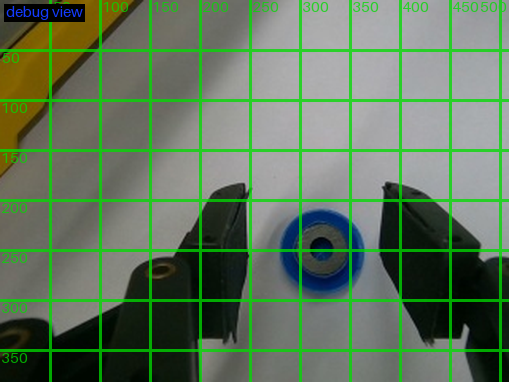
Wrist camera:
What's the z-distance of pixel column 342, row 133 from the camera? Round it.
0.14 metres.
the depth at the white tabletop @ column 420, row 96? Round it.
0.14 metres.
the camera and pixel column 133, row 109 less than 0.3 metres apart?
Yes.
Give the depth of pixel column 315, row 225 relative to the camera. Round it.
0.12 metres.
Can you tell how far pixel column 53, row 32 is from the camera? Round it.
0.15 metres.
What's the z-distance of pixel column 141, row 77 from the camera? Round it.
0.16 metres.
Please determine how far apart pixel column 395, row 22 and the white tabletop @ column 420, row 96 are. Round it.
0.04 metres.
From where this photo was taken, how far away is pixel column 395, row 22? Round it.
0.15 metres.
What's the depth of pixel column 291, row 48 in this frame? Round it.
0.16 metres.
